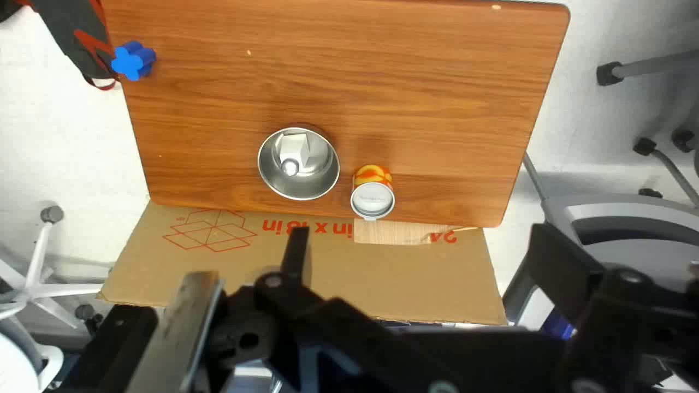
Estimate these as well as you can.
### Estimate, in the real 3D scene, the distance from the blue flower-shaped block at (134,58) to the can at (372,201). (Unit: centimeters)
36.9 centimetres

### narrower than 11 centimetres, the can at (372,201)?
Yes

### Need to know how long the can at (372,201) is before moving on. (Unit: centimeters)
8.6 centimetres

